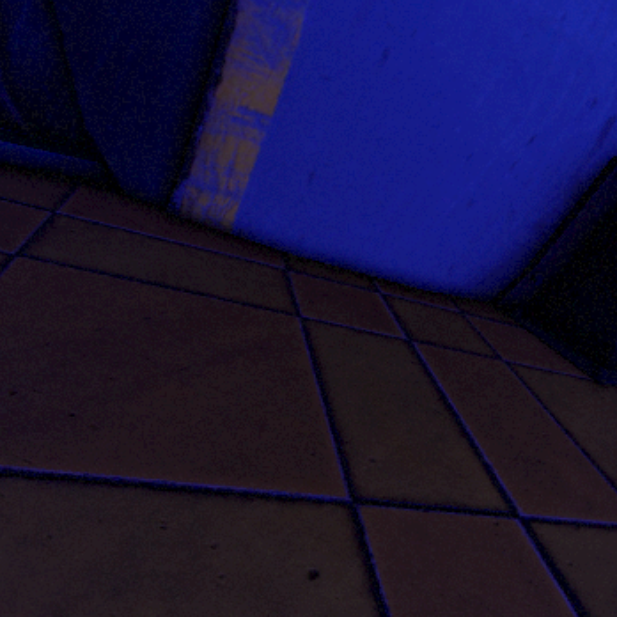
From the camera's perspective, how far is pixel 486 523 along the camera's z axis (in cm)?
135

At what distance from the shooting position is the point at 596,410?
214 centimetres

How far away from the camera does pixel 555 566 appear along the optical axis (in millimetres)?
1290

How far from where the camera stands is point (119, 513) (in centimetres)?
111

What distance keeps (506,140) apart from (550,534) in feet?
5.02

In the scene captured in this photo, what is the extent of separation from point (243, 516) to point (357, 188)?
154 centimetres

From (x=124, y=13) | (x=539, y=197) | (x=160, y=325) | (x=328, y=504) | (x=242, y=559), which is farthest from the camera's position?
(x=539, y=197)

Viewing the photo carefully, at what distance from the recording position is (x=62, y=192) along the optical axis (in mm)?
2462

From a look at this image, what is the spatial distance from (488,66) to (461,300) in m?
1.24

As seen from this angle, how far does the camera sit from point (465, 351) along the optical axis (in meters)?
2.26

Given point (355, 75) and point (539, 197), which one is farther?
point (539, 197)

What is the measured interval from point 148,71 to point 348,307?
4.02 feet

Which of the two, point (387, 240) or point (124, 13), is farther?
point (387, 240)

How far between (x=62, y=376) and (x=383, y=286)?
159 cm

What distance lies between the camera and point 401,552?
1.21 meters

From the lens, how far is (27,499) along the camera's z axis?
109 cm

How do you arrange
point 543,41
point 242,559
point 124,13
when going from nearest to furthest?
point 242,559 < point 543,41 < point 124,13

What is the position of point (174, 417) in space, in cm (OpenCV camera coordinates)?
(-28, 23, 138)

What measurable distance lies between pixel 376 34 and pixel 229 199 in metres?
0.95

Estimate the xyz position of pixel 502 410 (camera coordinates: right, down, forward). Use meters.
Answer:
(0.66, 0.34, 1.90)

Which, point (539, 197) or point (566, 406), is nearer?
point (566, 406)

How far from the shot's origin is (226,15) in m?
2.02

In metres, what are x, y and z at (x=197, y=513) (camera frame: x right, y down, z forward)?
(-0.19, 0.36, 1.16)
